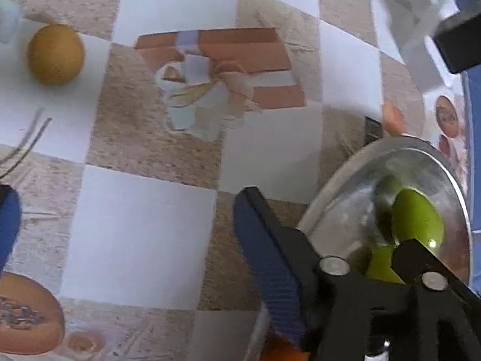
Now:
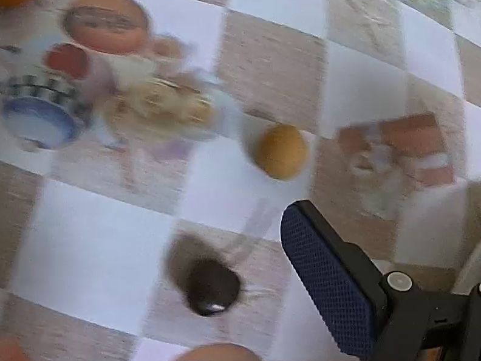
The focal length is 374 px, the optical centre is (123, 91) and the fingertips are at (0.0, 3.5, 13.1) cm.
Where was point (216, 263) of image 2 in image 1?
out of view
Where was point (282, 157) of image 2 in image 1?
[46, 58]
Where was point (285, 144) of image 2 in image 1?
[50, 44]
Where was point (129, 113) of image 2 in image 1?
out of view
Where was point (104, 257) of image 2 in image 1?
out of view
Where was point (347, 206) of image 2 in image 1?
[148, 122]
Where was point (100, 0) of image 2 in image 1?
out of view
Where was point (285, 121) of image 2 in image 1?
[69, 25]
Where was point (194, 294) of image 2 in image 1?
out of view
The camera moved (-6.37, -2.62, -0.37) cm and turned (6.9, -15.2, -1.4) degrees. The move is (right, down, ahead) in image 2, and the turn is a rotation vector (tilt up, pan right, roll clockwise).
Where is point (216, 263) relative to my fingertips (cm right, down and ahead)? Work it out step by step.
Same point in image 1: out of view, so can't triangulate
Estimated depth: about 14.9 cm
Right of the camera: about 4.1 cm
Down from the camera: about 7.6 cm
From the fingertips = (right, down, depth) - fingertips = (4.1, 7.6, 14.9) - (0.0, 3.5, 13.1) = (4.1, 4.1, 1.8) cm
Is that point where the fingertips would close? no
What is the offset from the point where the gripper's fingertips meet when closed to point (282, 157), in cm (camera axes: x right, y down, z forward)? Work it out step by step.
Same point in image 1: (46, 58)
Lens distortion: too large to triangulate
Estimated depth: about 16.2 cm
Right of the camera: about 7.4 cm
Down from the camera: about 3.1 cm
From the fingertips = (right, down, depth) - fingertips = (7.4, 3.1, 16.2) - (0.0, 3.5, 13.1) = (7.4, -0.4, 3.1) cm
Is that point where the fingertips would close? no
